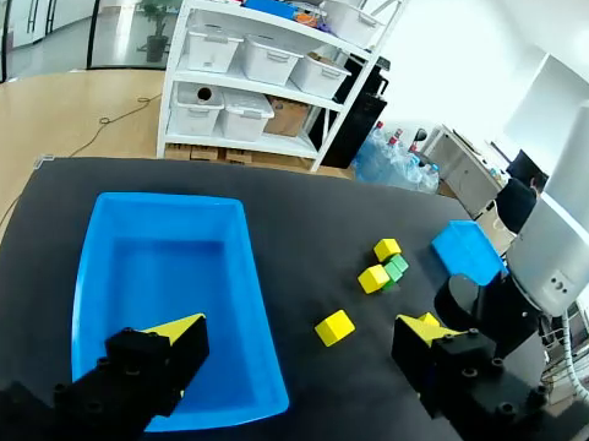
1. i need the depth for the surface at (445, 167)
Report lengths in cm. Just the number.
283.8
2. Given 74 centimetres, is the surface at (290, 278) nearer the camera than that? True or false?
true
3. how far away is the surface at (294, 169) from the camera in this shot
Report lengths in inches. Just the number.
71.9
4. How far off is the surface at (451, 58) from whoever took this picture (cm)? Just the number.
187.1
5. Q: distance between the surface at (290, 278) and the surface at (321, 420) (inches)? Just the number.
7.3
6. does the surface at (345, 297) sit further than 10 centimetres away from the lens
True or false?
true
